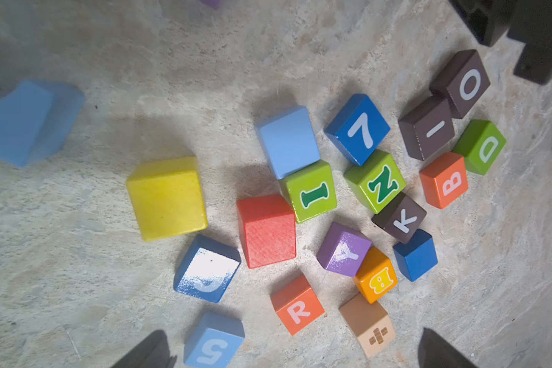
**Question:** What move in the plane perpendicular to the gripper's axis makes the tool tip face the yellow block at column 163, row 184 head-on? Use a full sentence.
**Answer:** The alignment correction needed for the yellow block at column 163, row 184 in the gripper's own frame is 5.8 centimeters to the left and 3.9 centimeters up.

**Question:** How much approach distance remains between the fingertips and the yellow block at column 163, row 184? Use a full sentence.
**Answer:** Projected onto the approach axis, the distance from the fingertips to the yellow block at column 163, row 184 comes to 4.1 centimeters.

